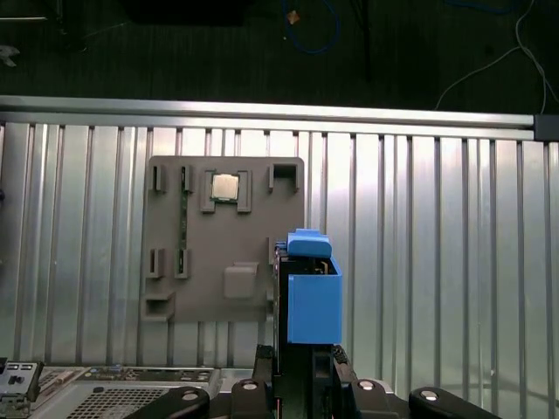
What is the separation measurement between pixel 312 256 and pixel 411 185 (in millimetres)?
380

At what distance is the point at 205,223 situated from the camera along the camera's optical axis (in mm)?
452

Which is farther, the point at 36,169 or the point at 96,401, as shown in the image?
the point at 36,169

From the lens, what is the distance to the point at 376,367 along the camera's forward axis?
0.458 m

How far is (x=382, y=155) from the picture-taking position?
1.569 feet

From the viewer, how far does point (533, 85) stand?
4.406ft

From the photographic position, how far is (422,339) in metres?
0.461

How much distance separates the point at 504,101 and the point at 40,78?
1767mm

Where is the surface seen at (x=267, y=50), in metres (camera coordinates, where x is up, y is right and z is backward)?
(0.617, -0.045, -1.299)

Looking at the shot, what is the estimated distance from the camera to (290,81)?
4.249 feet

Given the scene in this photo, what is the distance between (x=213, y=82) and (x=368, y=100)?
58.5 centimetres

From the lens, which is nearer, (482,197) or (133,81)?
(482,197)

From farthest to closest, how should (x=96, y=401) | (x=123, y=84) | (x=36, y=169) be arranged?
(x=123, y=84)
(x=36, y=169)
(x=96, y=401)

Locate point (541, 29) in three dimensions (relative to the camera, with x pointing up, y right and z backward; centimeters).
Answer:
(73.2, 104.2, -136.1)

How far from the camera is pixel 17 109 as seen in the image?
46.2 cm

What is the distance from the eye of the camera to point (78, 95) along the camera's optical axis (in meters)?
1.268

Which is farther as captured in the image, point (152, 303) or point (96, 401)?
point (152, 303)

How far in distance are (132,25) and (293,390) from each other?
4.925 ft

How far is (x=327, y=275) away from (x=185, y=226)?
0.351 meters

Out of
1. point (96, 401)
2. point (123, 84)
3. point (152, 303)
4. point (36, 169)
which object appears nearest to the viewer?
point (96, 401)

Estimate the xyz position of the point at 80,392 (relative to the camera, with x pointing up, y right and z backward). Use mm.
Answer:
(-192, -213, -366)

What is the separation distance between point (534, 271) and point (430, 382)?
21.0 cm

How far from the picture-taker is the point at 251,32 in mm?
1301
